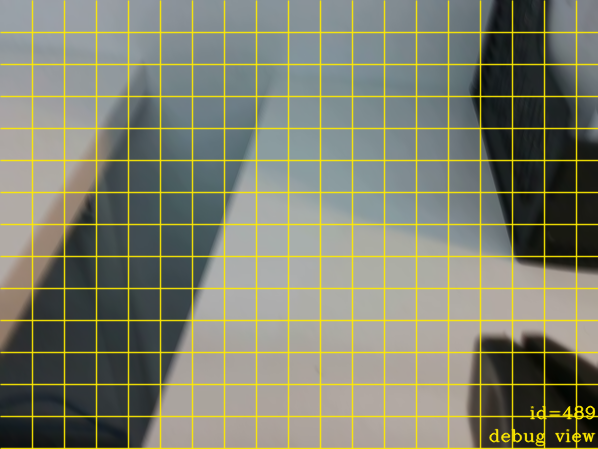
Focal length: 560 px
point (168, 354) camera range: 87.8 cm
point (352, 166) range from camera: 46.1 cm
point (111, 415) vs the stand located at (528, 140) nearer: the stand located at (528, 140)
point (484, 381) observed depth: 10.4 cm
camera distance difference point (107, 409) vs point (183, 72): 32.3 cm
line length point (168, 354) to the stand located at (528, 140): 65.5 cm
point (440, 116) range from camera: 53.4 cm
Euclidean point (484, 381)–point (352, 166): 36.6 cm
